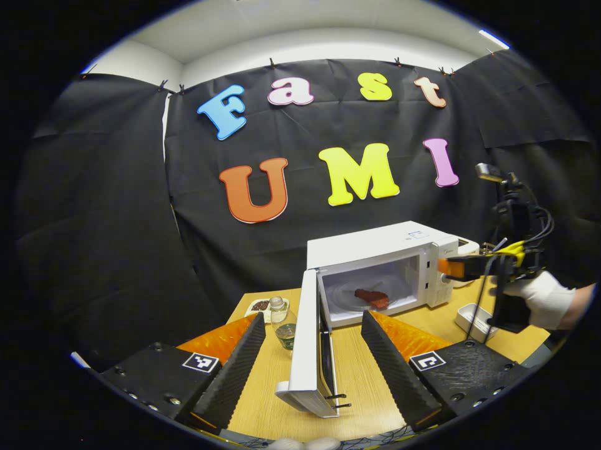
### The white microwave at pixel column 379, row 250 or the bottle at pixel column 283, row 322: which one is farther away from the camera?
The white microwave

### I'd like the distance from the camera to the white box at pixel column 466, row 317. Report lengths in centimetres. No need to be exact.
31 cm

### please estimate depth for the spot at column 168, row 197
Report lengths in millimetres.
752 mm

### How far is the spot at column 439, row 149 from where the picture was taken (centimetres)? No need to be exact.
79 cm

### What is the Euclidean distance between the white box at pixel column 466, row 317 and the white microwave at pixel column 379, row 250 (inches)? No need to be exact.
13 in

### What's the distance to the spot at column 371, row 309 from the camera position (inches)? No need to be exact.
19 in

